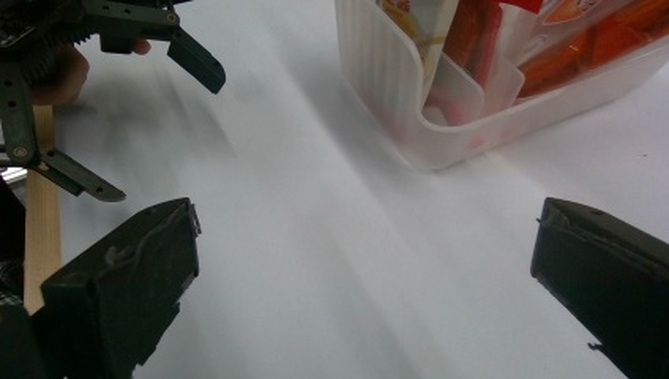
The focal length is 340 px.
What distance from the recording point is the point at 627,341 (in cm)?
6.5

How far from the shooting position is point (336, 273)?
194 millimetres

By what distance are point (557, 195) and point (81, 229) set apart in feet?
0.990

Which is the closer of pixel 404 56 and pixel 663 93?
pixel 404 56

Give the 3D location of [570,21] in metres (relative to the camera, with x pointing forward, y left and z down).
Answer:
(0.217, -0.151, -0.107)

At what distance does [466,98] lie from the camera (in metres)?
0.197

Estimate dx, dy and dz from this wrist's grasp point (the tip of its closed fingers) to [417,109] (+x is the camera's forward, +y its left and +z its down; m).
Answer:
(0.070, -0.036, -0.049)

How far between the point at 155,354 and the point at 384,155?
178mm

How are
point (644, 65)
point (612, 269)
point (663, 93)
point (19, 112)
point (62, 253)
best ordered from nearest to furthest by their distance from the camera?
point (612, 269)
point (19, 112)
point (62, 253)
point (644, 65)
point (663, 93)

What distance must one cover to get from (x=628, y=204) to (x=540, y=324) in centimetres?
10.6

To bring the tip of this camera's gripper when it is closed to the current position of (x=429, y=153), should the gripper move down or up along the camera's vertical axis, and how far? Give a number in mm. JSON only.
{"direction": "up", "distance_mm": 28}

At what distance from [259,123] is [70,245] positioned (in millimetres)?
143

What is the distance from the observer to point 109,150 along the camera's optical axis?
0.806 feet

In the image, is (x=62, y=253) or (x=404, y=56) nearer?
(x=404, y=56)

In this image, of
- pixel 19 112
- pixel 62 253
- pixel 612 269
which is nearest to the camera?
pixel 612 269

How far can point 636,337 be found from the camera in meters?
0.063

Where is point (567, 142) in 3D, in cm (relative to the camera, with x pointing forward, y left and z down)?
(24.3, -16.6, -3.3)

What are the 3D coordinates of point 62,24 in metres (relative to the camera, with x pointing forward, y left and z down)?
(0.182, 0.145, -0.088)

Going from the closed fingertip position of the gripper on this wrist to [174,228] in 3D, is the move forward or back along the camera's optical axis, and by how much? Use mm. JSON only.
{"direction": "back", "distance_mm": 36}

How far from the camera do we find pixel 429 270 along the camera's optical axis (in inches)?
7.62

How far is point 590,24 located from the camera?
0.657ft

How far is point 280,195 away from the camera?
223mm

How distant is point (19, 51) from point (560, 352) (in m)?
0.309

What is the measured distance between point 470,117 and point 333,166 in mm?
92

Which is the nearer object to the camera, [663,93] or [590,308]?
[590,308]

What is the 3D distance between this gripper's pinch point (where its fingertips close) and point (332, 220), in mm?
102

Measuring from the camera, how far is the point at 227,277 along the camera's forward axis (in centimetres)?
19.5
